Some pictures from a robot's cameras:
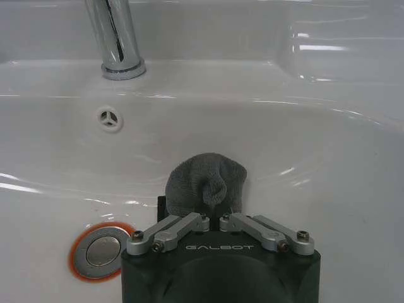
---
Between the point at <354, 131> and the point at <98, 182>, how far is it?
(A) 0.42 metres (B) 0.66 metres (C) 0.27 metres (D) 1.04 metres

C

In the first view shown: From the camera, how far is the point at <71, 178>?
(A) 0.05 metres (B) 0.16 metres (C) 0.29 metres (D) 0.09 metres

C

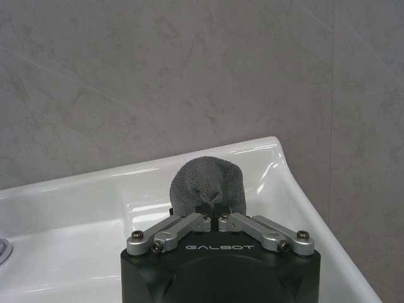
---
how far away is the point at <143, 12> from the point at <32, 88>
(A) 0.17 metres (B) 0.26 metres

A

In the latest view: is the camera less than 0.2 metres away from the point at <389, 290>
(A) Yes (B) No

B

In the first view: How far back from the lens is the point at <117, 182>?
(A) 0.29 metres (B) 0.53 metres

A

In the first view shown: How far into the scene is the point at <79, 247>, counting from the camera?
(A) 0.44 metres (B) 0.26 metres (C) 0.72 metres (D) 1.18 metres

B

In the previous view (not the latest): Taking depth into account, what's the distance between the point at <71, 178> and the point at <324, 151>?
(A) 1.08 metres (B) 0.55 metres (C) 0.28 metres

C

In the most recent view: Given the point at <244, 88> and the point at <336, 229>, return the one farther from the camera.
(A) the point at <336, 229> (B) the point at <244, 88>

A

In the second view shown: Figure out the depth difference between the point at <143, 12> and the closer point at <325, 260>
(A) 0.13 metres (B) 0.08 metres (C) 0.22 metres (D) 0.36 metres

B

